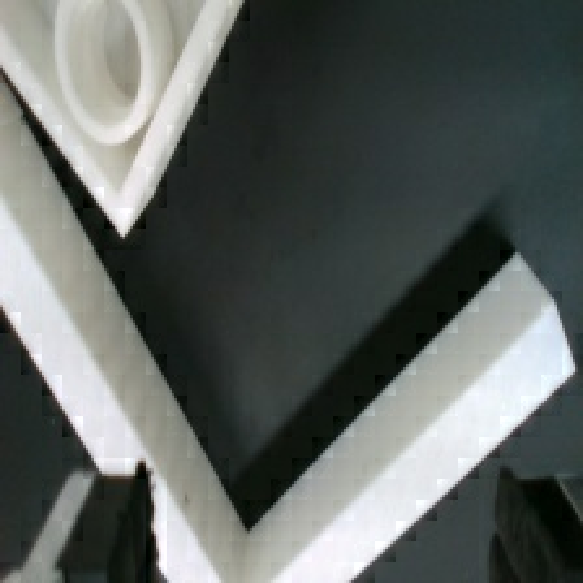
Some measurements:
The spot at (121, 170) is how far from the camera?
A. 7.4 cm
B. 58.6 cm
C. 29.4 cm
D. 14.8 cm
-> D
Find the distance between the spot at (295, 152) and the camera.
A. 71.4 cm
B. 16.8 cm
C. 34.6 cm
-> B
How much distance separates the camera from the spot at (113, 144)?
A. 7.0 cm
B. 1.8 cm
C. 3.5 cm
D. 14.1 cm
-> D
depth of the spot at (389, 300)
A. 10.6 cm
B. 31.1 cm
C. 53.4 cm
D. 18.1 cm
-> D
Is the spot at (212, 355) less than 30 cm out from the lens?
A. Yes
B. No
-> A
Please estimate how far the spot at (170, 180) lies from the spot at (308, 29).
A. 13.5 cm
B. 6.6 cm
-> B
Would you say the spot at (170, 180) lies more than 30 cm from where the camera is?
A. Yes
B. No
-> B
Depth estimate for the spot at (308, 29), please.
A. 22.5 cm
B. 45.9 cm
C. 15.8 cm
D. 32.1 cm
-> C
